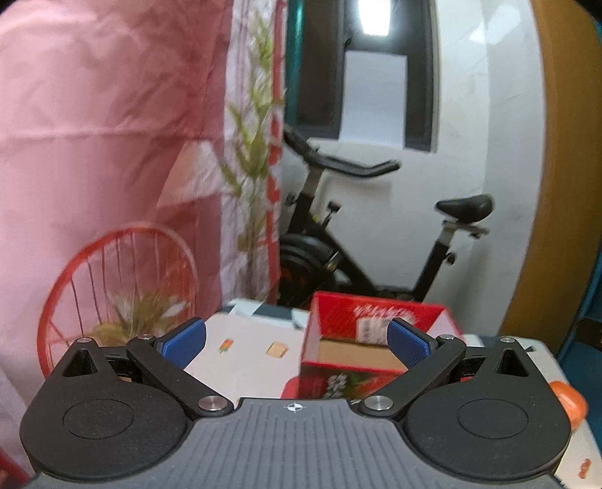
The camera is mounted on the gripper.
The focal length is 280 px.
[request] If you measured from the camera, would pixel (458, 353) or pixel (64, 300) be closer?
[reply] Pixel (458, 353)
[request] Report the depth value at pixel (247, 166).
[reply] 724 mm
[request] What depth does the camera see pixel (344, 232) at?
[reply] 1358 mm
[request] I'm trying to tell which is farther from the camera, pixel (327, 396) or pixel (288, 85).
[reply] Pixel (288, 85)
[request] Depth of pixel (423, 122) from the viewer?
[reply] 1207 mm
